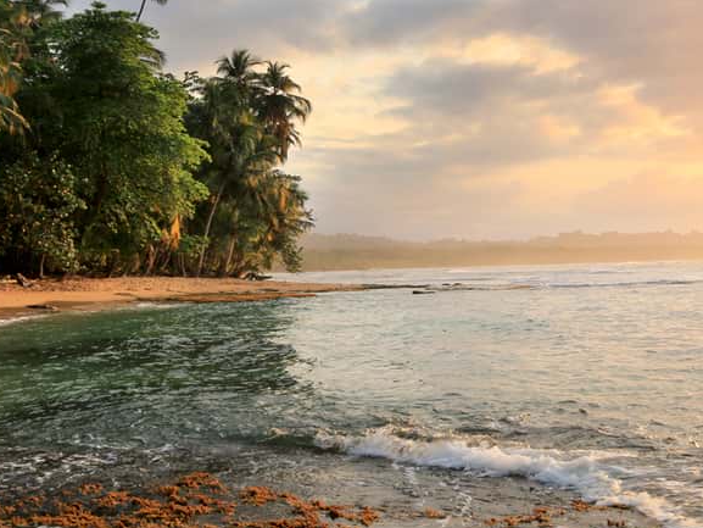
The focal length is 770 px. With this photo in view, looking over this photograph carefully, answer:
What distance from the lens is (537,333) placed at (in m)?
20.1

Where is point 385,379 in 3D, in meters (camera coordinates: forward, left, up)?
(12.57, -0.49, -1.82)

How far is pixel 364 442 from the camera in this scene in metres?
8.04

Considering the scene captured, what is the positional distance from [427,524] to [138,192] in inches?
1252

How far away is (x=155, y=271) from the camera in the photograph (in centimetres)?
5189

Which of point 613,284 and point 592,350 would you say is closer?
point 592,350

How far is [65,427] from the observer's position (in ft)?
27.8

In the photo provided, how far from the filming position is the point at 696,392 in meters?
11.5

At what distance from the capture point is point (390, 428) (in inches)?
343

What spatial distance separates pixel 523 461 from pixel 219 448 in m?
2.89

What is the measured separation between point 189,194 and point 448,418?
3062 centimetres

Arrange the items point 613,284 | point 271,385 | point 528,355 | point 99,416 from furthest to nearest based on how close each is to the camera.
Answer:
1. point 613,284
2. point 528,355
3. point 271,385
4. point 99,416

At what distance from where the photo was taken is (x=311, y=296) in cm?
4059

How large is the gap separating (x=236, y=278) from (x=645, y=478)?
52782 millimetres

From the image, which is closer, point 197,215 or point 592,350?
point 592,350

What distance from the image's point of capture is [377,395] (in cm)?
1107

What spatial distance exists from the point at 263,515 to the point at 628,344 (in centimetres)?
1368

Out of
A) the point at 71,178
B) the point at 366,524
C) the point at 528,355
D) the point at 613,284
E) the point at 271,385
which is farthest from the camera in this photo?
the point at 613,284

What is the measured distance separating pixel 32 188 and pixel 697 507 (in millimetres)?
29702

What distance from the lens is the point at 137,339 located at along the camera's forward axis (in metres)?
17.8

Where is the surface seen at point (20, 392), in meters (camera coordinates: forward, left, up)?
(10.63, 4.75, -1.83)

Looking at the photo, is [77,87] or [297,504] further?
[77,87]

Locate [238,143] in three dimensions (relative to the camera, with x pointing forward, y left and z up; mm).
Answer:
(50440, 7695, 8106)
